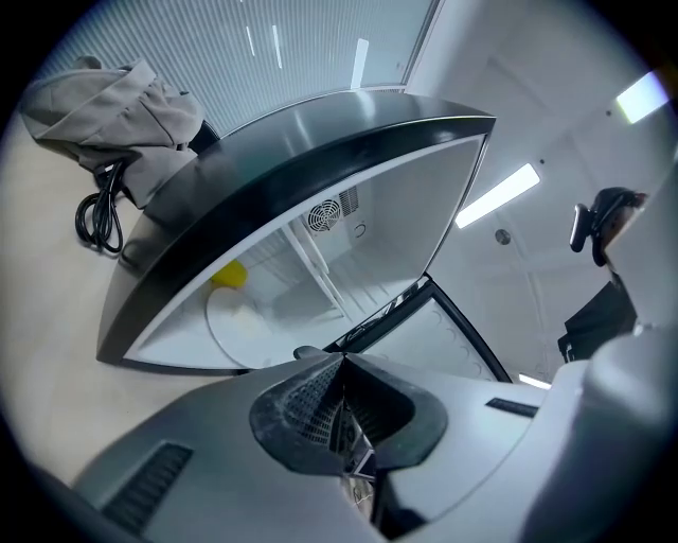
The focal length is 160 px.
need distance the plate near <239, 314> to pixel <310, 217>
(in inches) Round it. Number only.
9
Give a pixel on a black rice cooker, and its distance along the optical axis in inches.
No black rice cooker visible.
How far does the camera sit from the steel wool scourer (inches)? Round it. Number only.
Not in frame.
